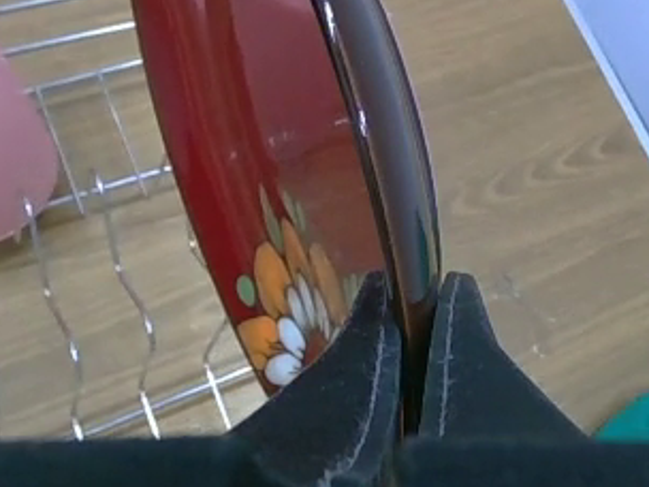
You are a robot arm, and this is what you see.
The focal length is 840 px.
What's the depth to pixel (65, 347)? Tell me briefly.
Along the camera's viewing axis, pixel (65, 347) is 42.7 centimetres out.
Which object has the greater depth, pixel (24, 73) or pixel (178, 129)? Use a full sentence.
Looking at pixel (24, 73) and pixel (178, 129), the one further back is pixel (24, 73).
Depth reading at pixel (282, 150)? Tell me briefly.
The photo places pixel (282, 150) at a depth of 19.0 centimetres.
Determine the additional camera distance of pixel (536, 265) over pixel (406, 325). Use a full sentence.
From the viewpoint, pixel (536, 265) is farther than pixel (406, 325) by approximately 35.1 centimetres.
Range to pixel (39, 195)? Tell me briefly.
From the lens, pixel (39, 195) is about 40.2 centimetres away.
